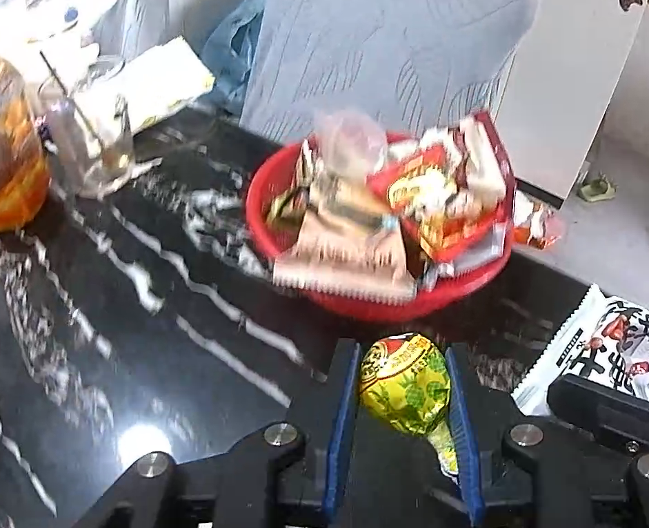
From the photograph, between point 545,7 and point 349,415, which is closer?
point 349,415

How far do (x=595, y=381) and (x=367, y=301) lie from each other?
0.131m

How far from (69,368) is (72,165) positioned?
18.8cm

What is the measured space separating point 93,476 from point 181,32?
2112 millimetres

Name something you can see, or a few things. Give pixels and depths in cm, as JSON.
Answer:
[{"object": "round lollipop", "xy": [405, 383], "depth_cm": 10.5}, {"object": "pale covered chair", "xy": [394, 34], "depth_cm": 54.1}, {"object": "red basket", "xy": [456, 293], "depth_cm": 21.9}]

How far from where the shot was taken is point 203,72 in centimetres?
45.4

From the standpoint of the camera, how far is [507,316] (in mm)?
282

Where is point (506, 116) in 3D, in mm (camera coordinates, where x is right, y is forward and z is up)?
(694, 1467, 575)

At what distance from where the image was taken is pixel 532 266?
0.318m

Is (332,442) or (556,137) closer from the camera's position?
(332,442)

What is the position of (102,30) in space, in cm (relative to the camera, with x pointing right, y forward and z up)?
(-40.3, 57.9, 38.5)

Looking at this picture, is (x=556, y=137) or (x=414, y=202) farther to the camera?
(x=556, y=137)

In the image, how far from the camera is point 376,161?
26.0cm

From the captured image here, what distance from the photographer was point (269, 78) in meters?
0.650

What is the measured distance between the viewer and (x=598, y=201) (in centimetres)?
163.2

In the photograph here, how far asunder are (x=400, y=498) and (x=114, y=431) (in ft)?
0.547

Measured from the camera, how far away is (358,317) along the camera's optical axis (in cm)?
26.6

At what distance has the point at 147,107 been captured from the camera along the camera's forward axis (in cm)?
42.6
